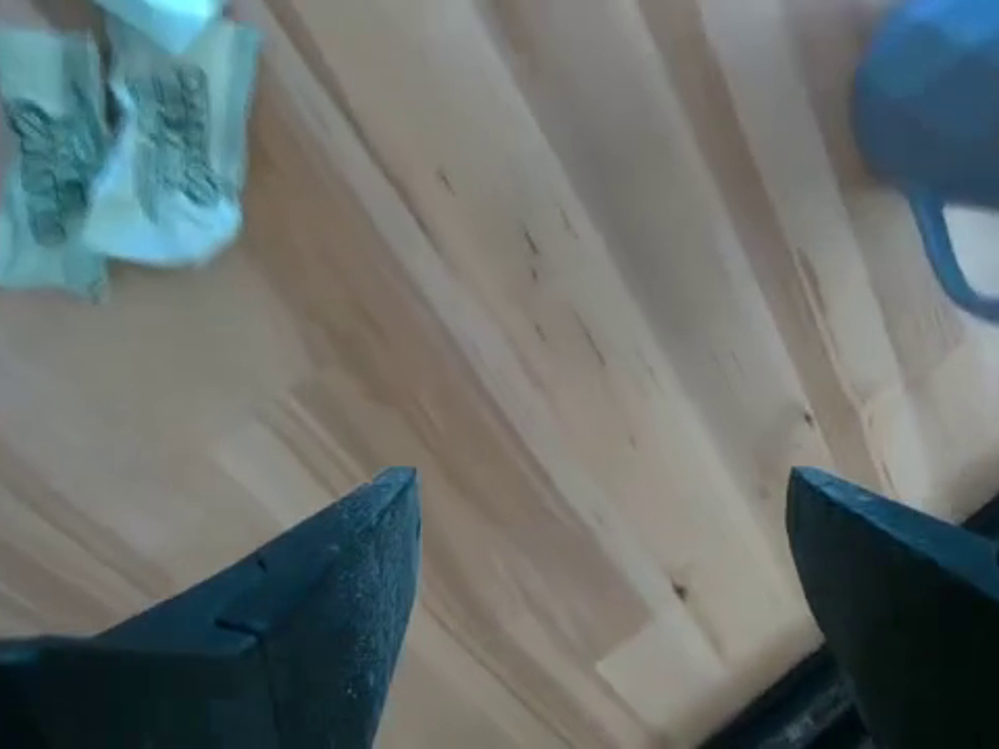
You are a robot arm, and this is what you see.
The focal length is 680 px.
[INFO] the pale packet at (167, 209) alignment move from the gripper's centerline: 4.2 in left, 1.4 in up
[INFO] estimated depth of the pale packet at (167, 209): 6.6 in
